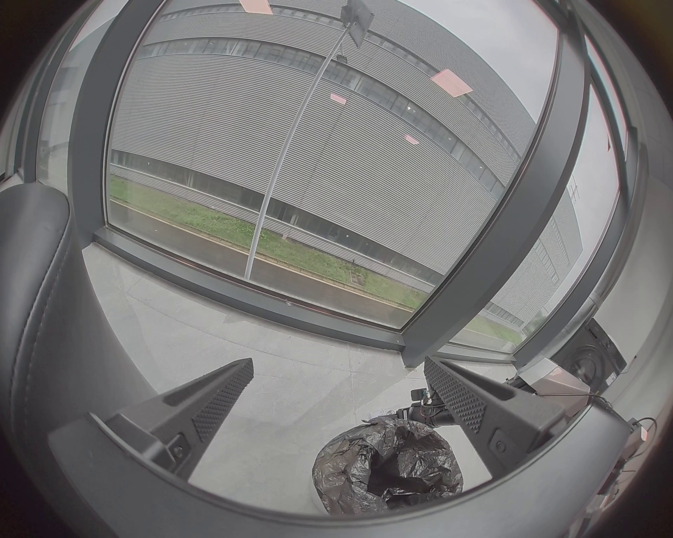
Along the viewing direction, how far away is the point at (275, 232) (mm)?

The depth is 530 mm.

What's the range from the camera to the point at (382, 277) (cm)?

The camera is 63.9 cm from the point at (382, 277).

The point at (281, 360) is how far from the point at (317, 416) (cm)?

roughly 18.9 cm

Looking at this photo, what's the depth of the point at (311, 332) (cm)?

62.9 cm, roughly.

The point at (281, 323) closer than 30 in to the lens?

yes

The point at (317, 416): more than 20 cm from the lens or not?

yes

